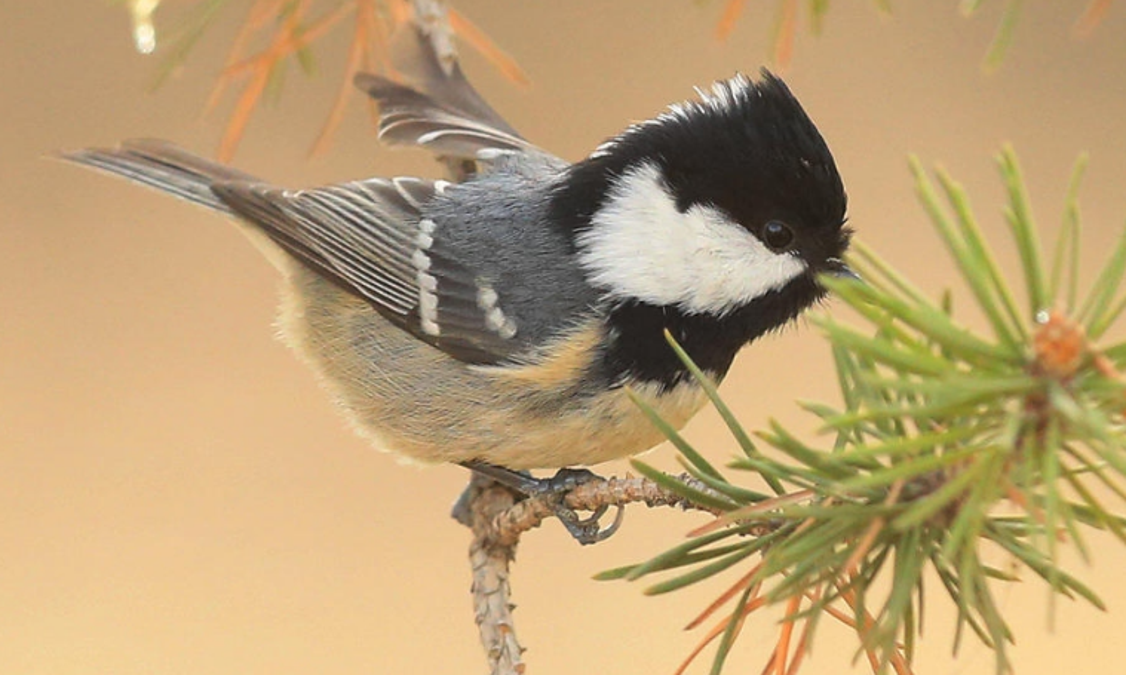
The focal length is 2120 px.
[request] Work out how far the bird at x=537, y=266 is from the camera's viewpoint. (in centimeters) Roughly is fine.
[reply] 29 centimeters
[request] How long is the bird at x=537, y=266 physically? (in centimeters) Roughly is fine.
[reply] 11 centimeters
